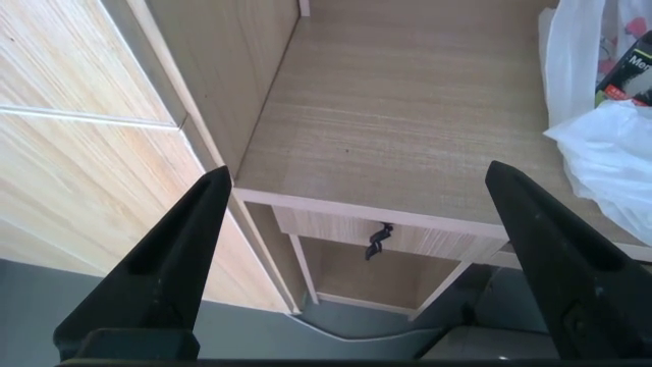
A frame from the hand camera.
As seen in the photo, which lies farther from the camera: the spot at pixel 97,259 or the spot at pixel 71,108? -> spot at pixel 97,259
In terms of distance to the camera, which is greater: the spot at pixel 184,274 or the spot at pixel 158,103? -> spot at pixel 158,103
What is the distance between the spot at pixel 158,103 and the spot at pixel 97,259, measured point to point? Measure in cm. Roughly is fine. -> 62
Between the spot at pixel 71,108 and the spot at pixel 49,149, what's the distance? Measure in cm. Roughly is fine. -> 9
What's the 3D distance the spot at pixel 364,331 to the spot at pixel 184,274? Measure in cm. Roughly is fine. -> 91
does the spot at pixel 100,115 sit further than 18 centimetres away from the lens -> Yes.
